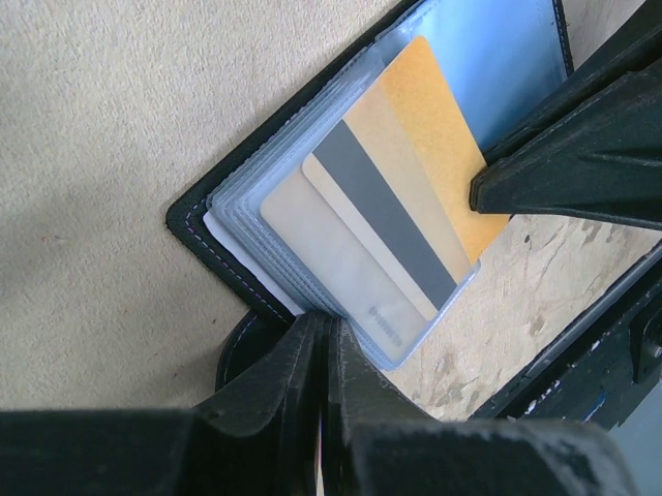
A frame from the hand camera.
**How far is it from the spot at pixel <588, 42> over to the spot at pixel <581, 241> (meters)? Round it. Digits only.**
0.11

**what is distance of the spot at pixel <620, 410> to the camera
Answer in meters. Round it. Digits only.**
0.36

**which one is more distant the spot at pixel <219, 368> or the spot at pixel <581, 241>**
spot at pixel <581, 241>

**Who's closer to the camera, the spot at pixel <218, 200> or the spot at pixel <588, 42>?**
spot at pixel <218, 200>

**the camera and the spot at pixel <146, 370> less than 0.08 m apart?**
no

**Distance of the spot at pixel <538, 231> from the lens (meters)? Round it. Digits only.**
0.22

